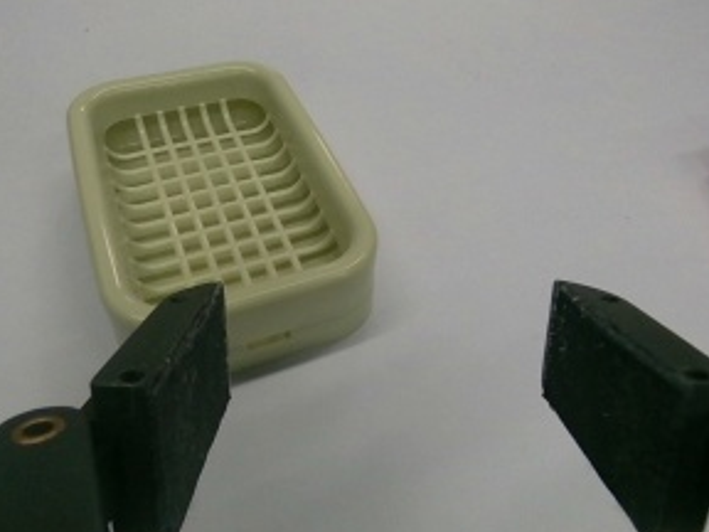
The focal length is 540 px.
the pale green soap dish depth estimate (meters): 0.199
the pale green soap dish width across (meters): 0.082
